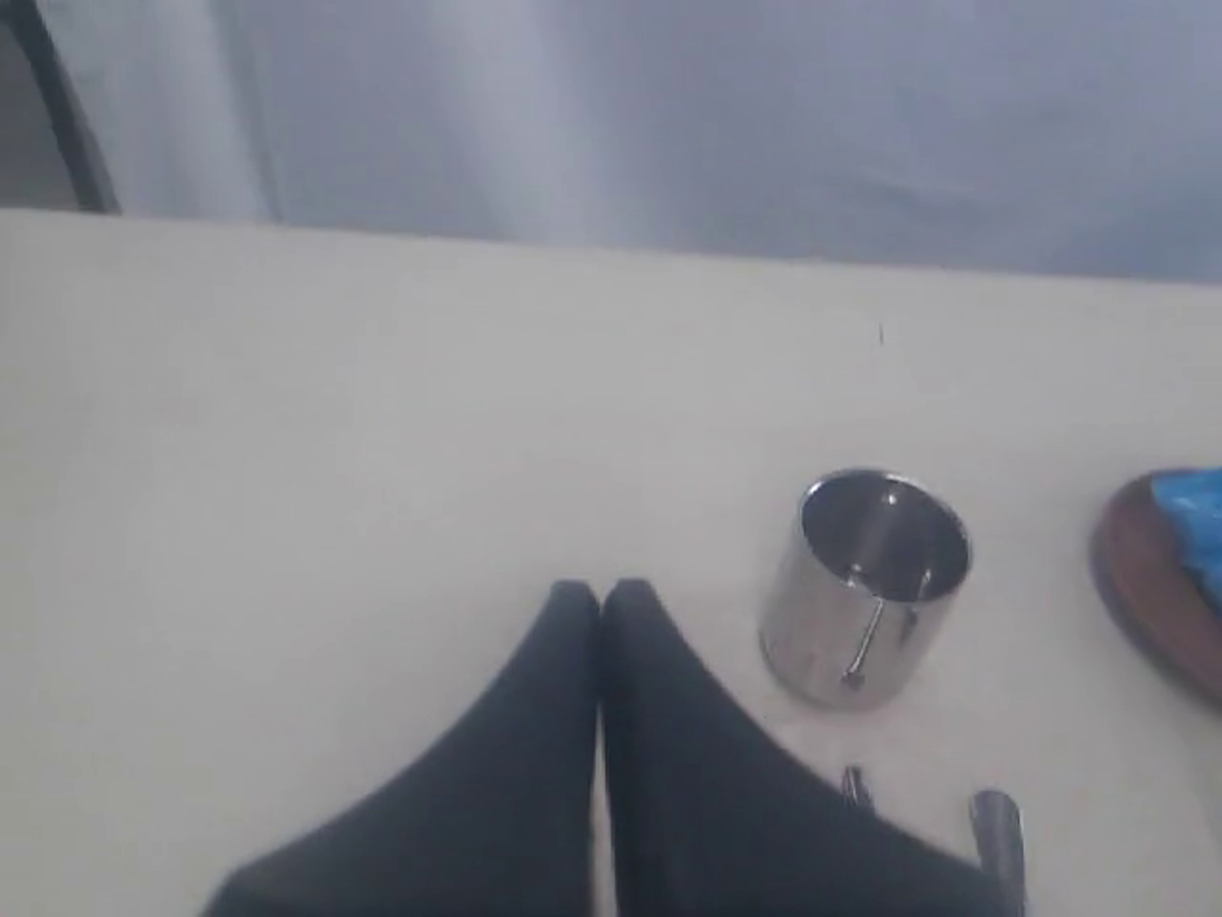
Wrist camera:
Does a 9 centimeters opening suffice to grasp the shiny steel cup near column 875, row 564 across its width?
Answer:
Yes
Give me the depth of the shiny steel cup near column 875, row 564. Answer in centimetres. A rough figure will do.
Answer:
About 42 centimeters
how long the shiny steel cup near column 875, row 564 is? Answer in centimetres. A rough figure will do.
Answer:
About 10 centimeters
